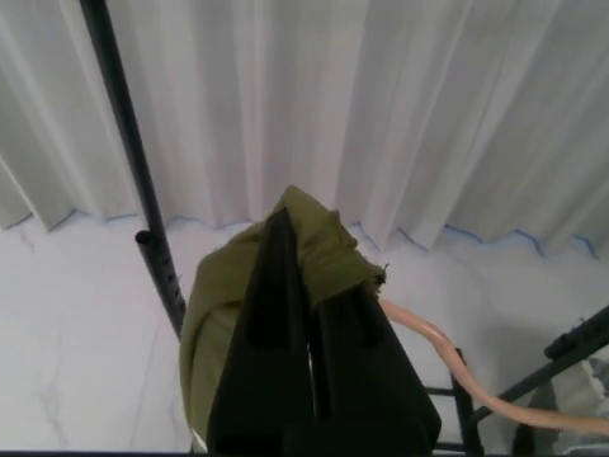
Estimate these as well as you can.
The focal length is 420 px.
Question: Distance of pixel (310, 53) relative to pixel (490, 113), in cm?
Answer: 49.2 centimeters.

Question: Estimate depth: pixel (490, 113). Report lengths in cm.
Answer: 110.9 centimeters.

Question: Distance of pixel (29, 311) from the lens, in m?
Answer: 1.230 meters.

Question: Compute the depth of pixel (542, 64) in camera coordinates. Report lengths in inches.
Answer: 41.2 inches.

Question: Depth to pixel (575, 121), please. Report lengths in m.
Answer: 1.165 meters.

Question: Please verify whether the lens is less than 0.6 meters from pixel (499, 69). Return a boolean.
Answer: False

